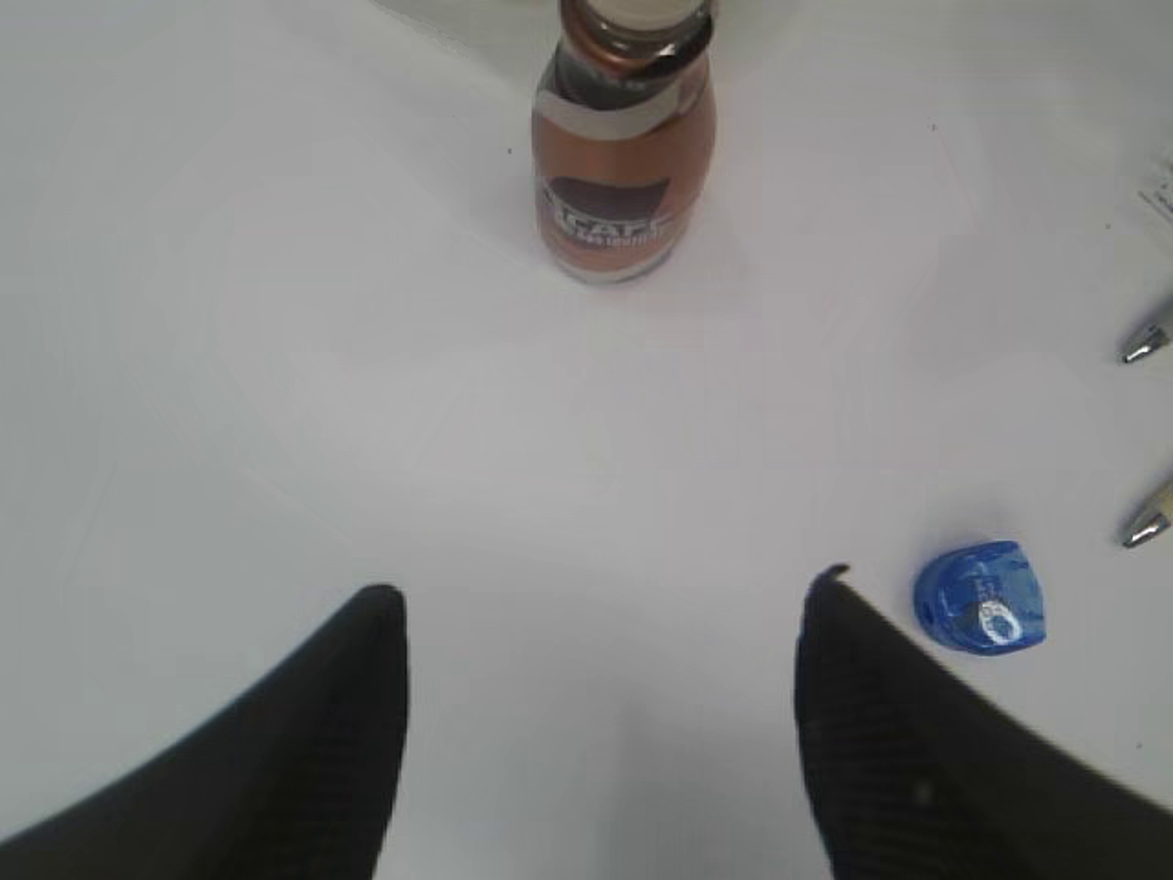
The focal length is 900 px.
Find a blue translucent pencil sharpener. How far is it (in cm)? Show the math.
Position in the image: (979, 596)
Edge pixels: (919, 617), (1040, 587)
Size in pixels = √((1040 - 919)² + (617 - 587)²) = 125 px
Physical size ≈ 4.1 cm
Depth = focal length × physical size / size in pixels = 900 × 4.1 / 125 = 29.5 cm
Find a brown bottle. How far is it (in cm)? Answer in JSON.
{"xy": [625, 114], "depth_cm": 23.4}
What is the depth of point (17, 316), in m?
0.339
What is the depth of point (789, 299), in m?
0.347
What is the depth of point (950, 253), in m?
0.351
